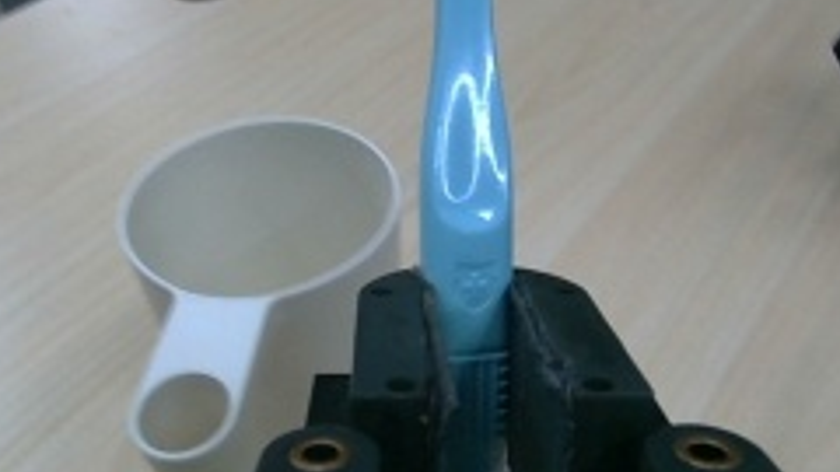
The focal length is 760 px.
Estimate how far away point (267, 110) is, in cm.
40.0
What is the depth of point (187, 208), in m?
0.23
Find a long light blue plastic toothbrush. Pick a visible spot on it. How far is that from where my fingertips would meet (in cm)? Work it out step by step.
Where the fingertips would meet: pixel (471, 330), depth: about 11.4 cm
Long light blue plastic toothbrush: pixel (463, 134), depth: about 9.5 cm
Forward = object depth - fingertip depth = 9.5 - 11.4 = -1.9 cm
Right of the fingertips: about -0.2 cm
Down from the fingertips: about -2.6 cm
Distance = sqrt(forward^2 + right^2 + down^2) = sqrt((-1.9)^2 + (-0.2)^2 + (-2.6)^2) = 3.2 cm
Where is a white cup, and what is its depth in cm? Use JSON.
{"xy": [260, 222], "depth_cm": 25.1}
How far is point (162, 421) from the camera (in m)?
0.16
